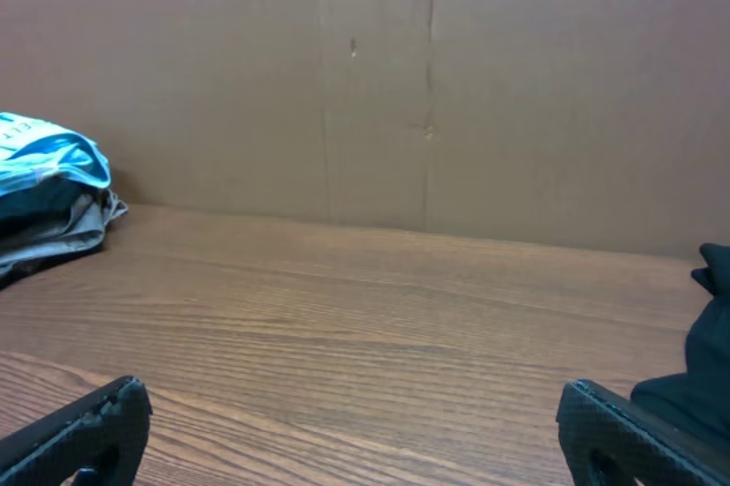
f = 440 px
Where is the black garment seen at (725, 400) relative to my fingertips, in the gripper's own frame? 27.5 centimetres to the right, 17.0 centimetres down, 17.5 centimetres forward
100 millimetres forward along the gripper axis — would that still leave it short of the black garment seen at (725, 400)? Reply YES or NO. YES
